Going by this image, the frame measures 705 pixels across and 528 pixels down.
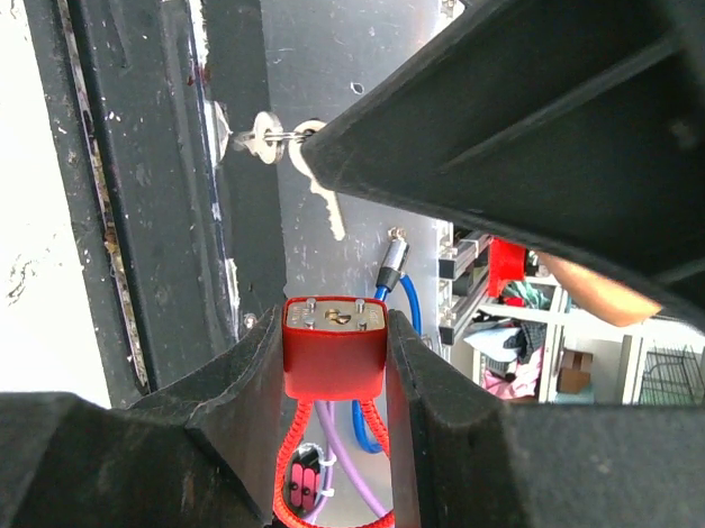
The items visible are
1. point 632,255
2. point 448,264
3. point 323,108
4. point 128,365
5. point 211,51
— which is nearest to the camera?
point 632,255

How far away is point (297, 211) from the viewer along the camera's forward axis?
350 mm

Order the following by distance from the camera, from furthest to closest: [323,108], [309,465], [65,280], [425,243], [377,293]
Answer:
[425,243]
[377,293]
[309,465]
[323,108]
[65,280]

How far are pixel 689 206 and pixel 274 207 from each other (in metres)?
0.272

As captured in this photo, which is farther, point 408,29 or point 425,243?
point 425,243

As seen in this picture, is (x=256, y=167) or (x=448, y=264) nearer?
(x=256, y=167)

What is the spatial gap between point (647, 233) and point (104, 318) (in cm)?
23.3

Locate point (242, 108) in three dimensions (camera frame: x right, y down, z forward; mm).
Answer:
(-71, -101, 285)

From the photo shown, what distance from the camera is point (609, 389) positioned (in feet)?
6.500

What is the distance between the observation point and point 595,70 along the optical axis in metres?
0.082

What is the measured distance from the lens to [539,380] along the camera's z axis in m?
1.960

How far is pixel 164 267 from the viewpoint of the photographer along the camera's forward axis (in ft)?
0.820

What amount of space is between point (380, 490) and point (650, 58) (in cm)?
58.8

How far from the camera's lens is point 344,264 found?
42.6 centimetres

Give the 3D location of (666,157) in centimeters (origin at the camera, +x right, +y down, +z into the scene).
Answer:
(6.0, -2.0, 8.2)

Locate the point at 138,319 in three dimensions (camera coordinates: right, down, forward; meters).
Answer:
(-0.117, 0.030, 0.241)

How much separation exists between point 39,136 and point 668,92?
0.218 m

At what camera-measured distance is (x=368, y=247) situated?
1.537 feet

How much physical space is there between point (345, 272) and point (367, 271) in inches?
1.83

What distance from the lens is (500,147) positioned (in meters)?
0.093

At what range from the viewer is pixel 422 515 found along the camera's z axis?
67 millimetres

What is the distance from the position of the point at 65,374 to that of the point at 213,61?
188 mm

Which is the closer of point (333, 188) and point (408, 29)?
point (333, 188)
